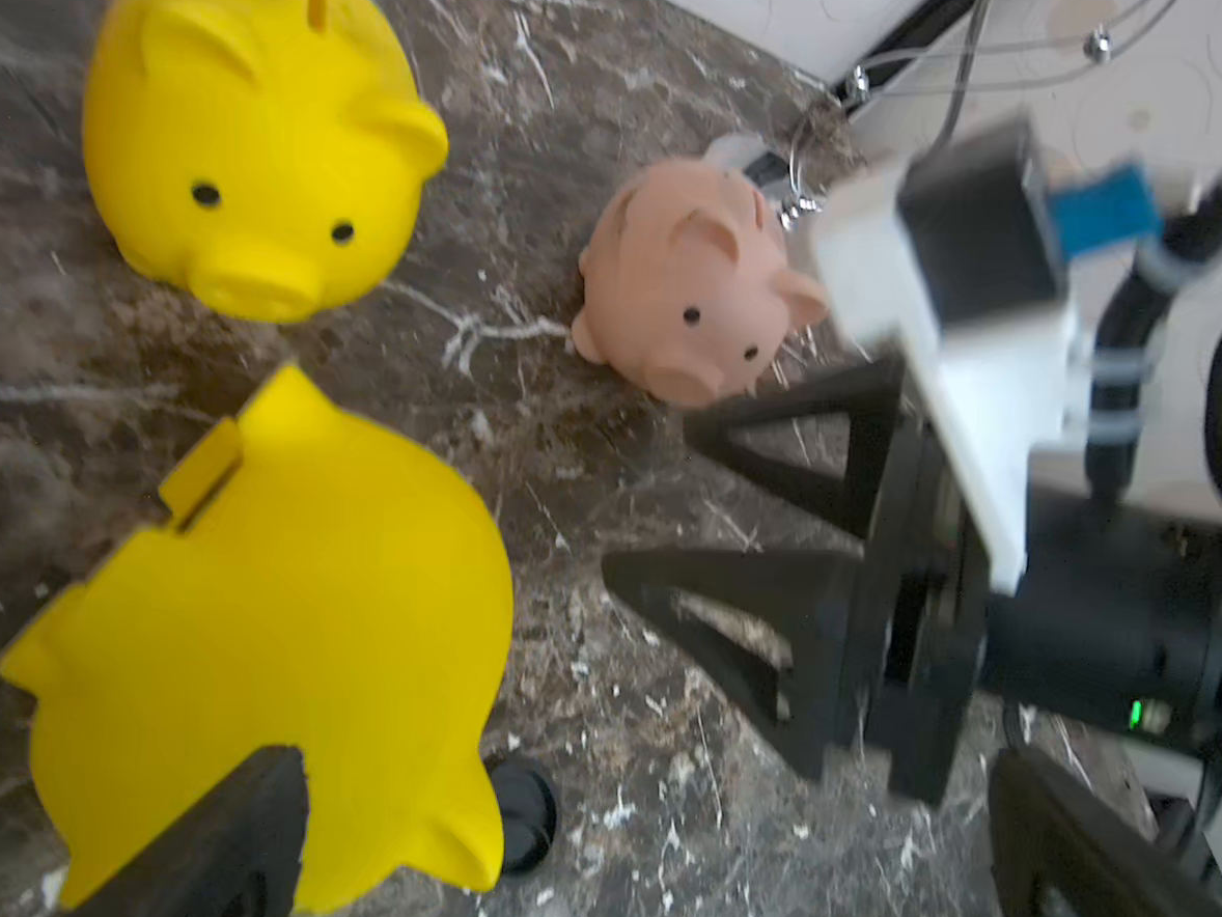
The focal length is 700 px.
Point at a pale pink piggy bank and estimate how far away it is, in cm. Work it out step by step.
Location: (700, 298)
Edge pixels: (606, 209), (767, 368)
Apparent size = √((767 − 606)² + (368 − 209)²) = 226 px
Actual size ≈ 10.5 cm
Depth = focal length × actual size ÷ apparent size = 700 × 10.5 ÷ 226 = 32.5 cm
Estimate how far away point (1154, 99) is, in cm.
62.4
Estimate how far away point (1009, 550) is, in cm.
16.0
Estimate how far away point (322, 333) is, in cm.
28.1
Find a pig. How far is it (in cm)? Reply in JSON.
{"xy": [266, 142], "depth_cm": 19.6}
